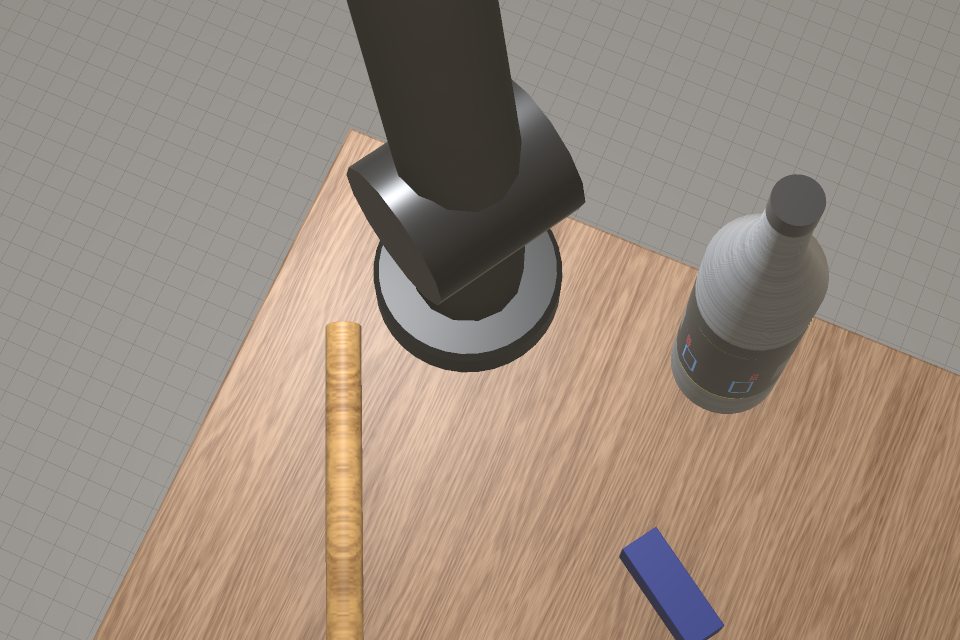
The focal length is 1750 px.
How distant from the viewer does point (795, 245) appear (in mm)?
965

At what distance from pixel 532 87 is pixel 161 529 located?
987 mm

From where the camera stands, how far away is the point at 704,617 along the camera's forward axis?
3.742ft

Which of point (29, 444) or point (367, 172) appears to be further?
point (29, 444)

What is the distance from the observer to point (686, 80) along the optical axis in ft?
6.706

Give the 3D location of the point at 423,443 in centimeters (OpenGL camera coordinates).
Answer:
(-3.9, -8.5, -120.8)

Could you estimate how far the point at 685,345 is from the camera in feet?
3.779

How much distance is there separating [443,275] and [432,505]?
22.4 cm

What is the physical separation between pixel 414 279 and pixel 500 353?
0.129m

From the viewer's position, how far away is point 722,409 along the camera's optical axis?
3.951ft

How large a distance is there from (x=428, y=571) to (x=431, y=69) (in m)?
0.413

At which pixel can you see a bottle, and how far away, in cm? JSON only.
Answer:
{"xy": [752, 300], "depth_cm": 102.0}

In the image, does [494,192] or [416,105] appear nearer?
[416,105]

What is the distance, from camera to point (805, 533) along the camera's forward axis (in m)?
1.188

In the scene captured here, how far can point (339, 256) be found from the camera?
1.251 m

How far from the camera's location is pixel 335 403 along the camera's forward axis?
1192 mm

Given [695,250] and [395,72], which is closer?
[395,72]

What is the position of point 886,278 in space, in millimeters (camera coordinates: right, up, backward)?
(457, 47, -1967)
